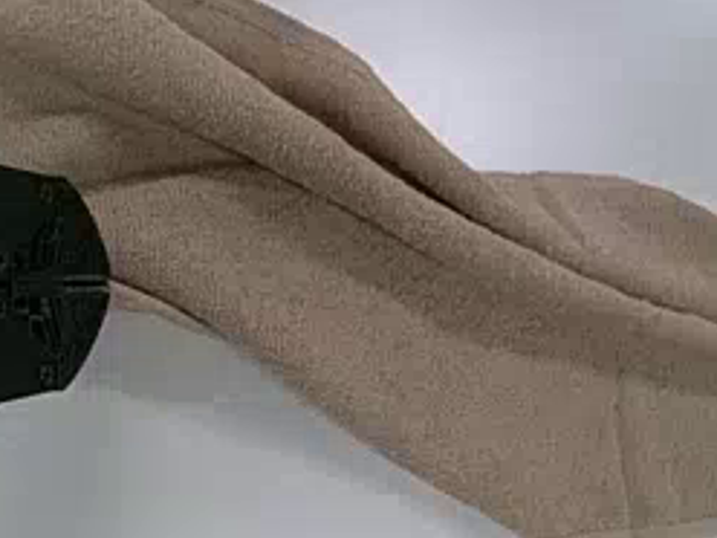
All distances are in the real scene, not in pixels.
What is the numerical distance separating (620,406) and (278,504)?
226mm

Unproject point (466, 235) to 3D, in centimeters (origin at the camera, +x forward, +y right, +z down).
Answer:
(31.6, 5.3, -1.6)

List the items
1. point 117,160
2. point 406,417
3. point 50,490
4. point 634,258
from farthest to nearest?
point 634,258 > point 406,417 > point 117,160 > point 50,490

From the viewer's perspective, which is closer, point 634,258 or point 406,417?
point 406,417

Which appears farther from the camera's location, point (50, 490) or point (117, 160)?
point (117, 160)

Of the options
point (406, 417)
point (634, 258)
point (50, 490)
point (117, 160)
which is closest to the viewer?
point (50, 490)

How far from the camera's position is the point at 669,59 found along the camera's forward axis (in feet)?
1.60

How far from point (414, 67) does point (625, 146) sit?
0.18m

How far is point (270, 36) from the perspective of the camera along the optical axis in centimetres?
29.6

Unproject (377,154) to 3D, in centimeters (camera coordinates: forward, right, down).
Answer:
(31.4, 0.9, -5.7)

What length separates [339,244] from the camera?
29.6 cm

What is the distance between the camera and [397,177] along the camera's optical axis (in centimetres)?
32.2

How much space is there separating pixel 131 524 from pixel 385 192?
177 mm

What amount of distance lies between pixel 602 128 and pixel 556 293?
0.14m

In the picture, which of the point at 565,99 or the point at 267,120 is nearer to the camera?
the point at 267,120

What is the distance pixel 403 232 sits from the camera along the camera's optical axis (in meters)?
0.30

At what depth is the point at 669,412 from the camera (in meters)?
0.40

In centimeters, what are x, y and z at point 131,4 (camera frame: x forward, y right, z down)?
(24.2, -9.0, -10.4)

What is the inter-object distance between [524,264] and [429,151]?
7.8 centimetres

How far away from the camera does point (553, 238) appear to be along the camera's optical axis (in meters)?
0.36

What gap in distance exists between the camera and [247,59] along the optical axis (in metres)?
0.29

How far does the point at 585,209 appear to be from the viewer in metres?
0.40

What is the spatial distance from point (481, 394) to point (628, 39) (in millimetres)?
298
